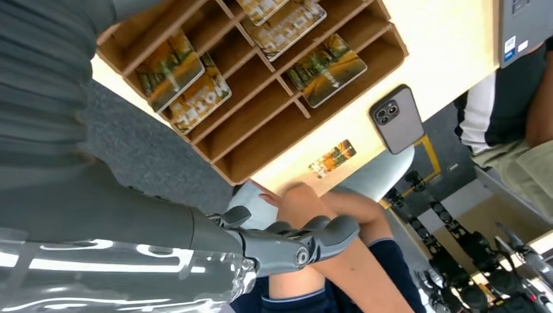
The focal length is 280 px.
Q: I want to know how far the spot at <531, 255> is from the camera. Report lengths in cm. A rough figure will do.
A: It's 164 cm away.
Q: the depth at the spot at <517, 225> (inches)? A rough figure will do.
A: About 103 in.
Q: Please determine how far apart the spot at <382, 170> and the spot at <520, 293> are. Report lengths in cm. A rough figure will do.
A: Straight line: 139 cm.
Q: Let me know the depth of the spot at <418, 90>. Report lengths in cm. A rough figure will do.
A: It's roughly 47 cm from the lens.
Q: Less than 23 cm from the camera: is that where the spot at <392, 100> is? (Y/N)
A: N
